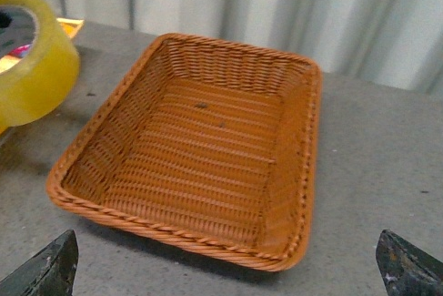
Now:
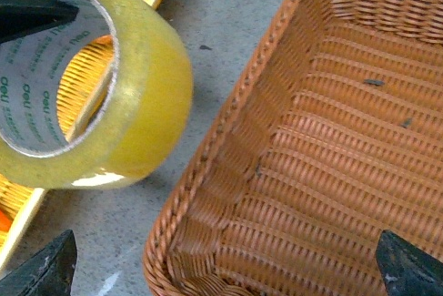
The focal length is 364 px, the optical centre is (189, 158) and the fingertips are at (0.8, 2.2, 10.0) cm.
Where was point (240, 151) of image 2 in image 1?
[115, 137]
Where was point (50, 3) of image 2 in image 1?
out of view
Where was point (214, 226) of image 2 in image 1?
[98, 183]
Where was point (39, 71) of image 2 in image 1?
out of view
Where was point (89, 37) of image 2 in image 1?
[13, 46]
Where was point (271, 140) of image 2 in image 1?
[138, 138]
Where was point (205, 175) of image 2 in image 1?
[90, 140]
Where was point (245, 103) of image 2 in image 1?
[116, 105]
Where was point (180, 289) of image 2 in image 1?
[74, 196]
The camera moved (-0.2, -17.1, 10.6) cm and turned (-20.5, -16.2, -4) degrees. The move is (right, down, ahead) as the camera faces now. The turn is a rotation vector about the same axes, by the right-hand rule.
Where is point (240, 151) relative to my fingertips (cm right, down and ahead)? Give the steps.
Match in image 1: (115, 137)
Lens distortion: small
Without the rotation = (115, 137) rotated by (20.5, 16.2, 4) degrees = (225, -4)
Disparity in y = -4 − 151 = -155 px
Pixels from centre = -4 − 158 = -162 px
Depth = (focal length × move down − pixels from centre × move ahead) / disparity = (364 × (-17.1) − (-162) × 10.6) / (-155) = (-6224.4 − (-1717.2)) / (-155) = -4507.2 / (-155) = 29.1 cm
Right of the camera = (x − centre x) × depth / focal length = (240 − 189) × 29.1 / 364 = 4.1 cm
Down from the camera = (y − centre y) × depth / focal length = (151 − 158) × 29.1 / 364 = -0.6 cm
Offset = (right, down, depth) − fingertips = (4.1, -0.6, 29.1) − (0.8, 2.2, 10.0) = (3.3, -2.8, 19.1) cm
Between the fingers? no
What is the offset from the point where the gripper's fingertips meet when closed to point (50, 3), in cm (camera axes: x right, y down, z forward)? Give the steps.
Match in image 1: out of view, so can't triangulate
Estimated depth ≈ 17.7 cm
Right of the camera = (x − centre x) × depth / focal length = (50 − 189) × 17.7 / 364 = -6.8 cm
Down from the camera = (y − centre y) × depth / focal length = (3 − 158) × 17.7 / 364 = -7.5 cm
Offset = (right, down, depth) − fingertips = (-6.8, -7.5, 17.7) − (0.8, 2.2, 10.0) = (-7.6, -9.7, 7.7) cm
Between the fingers? no
